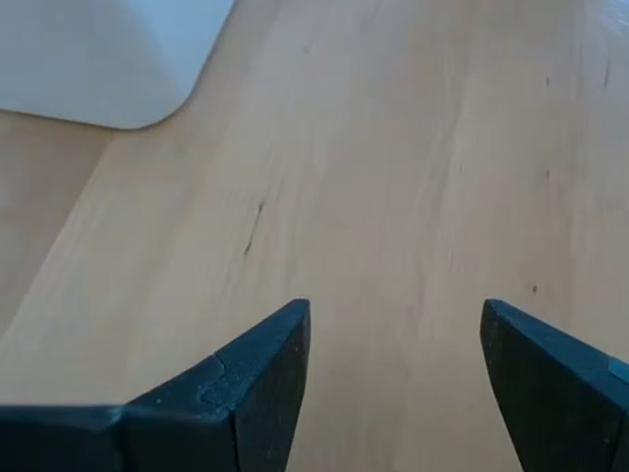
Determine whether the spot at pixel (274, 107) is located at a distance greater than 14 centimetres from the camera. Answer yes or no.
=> Yes.
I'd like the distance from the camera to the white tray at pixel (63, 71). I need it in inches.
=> 6 inches.
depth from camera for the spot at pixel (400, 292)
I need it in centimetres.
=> 15 centimetres.
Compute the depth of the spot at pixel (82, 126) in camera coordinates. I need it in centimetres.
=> 20 centimetres.
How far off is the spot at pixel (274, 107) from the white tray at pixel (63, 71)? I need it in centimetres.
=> 8 centimetres.
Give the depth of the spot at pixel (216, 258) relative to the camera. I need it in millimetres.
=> 166 millimetres.
